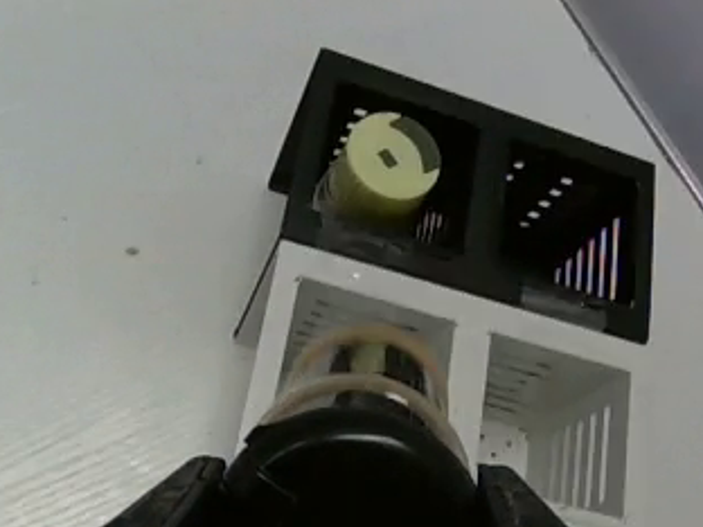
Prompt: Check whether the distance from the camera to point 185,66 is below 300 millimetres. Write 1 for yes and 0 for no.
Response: 0

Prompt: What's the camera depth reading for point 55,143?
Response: 530 millimetres.

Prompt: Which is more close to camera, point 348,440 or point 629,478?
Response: Point 348,440.

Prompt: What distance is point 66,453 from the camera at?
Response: 455 millimetres.

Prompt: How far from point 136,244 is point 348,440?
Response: 412 millimetres.

